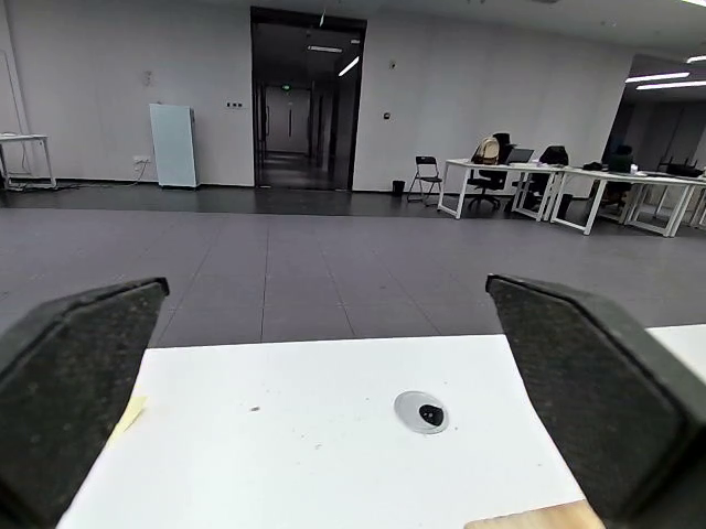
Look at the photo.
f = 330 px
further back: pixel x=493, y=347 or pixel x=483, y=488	pixel x=493, y=347
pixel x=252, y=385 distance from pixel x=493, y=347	35.8cm
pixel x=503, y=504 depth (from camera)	29.3cm
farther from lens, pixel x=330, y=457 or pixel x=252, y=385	pixel x=252, y=385
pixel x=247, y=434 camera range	34.0cm
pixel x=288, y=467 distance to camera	31.0cm
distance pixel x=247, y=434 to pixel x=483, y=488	23.0cm
